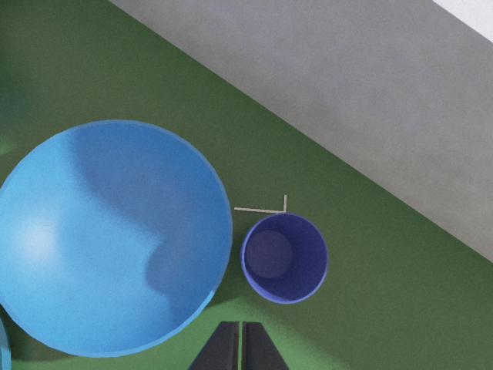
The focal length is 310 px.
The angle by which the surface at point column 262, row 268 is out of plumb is 90 deg.
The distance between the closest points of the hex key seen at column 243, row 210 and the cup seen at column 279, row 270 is 0.013 meters.
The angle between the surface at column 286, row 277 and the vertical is 18 deg.
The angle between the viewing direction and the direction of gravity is 13 deg.
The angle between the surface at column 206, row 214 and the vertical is 45 deg.
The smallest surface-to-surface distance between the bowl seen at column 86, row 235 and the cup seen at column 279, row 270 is 0.007 meters.
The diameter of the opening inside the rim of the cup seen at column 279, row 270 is 0.060 meters.
